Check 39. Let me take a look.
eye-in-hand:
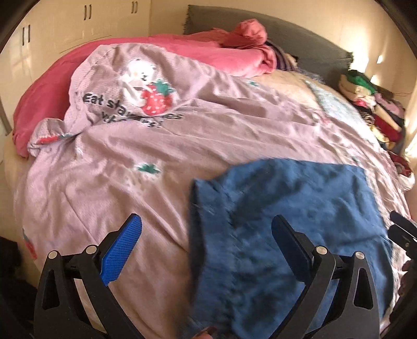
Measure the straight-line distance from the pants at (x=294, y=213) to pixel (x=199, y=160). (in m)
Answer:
0.159 m.
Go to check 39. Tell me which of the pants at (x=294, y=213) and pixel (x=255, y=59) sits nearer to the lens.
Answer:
The pants at (x=294, y=213).
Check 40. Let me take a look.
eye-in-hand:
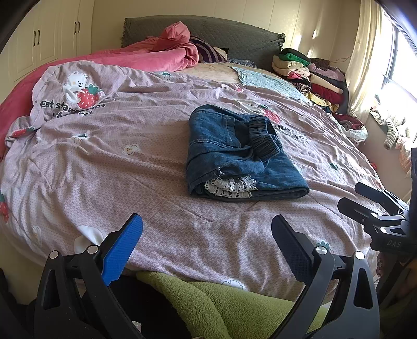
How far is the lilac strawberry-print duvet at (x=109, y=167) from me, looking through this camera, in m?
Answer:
0.208 m.
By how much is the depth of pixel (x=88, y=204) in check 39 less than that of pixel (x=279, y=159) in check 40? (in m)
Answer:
0.105 m.
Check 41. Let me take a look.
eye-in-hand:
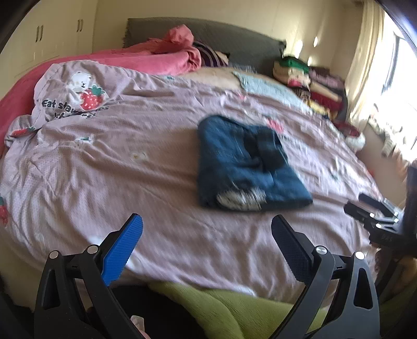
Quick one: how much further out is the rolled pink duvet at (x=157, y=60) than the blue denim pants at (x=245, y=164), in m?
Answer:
0.408 m.
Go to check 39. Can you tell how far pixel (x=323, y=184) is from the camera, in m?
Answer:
0.224 m.
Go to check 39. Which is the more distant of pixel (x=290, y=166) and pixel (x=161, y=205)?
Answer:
Pixel (x=290, y=166).
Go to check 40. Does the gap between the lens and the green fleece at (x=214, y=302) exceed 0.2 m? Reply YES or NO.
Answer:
NO.
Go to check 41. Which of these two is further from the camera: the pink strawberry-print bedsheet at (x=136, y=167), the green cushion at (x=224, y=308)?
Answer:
The pink strawberry-print bedsheet.
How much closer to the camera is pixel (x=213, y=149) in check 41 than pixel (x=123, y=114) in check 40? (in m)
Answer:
0.090 m.
